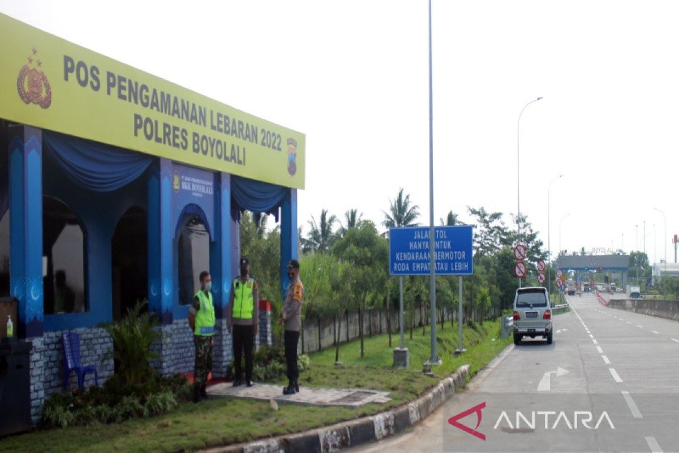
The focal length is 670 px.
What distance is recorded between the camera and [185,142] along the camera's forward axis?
35.5 feet

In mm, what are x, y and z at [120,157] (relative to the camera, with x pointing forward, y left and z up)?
(9586, 3119, 988)

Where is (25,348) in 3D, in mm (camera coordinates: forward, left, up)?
(7492, 3503, -1359)

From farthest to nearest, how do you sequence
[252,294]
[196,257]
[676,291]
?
[676,291], [196,257], [252,294]

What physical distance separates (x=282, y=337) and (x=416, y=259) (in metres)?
5.15

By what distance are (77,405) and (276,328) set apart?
5.34m

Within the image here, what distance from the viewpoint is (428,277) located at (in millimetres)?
31922

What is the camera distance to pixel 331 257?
2328 centimetres

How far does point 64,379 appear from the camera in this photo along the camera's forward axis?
8539mm

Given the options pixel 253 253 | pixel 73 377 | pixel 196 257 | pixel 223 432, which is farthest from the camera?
pixel 253 253

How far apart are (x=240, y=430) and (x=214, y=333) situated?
4115mm

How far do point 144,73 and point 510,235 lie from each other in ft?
163

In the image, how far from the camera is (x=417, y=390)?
10555mm

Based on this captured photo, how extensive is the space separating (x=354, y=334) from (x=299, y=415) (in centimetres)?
2293

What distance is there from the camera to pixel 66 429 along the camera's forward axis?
7.60 metres

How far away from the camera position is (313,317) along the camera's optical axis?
2630cm

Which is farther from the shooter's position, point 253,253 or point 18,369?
point 253,253

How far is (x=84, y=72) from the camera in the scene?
346 inches

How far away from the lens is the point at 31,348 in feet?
25.1

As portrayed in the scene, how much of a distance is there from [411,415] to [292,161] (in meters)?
6.41

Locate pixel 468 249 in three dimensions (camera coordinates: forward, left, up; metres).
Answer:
(17.64, -3.39, -0.62)

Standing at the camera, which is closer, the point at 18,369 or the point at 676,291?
the point at 18,369

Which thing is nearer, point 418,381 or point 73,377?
point 73,377
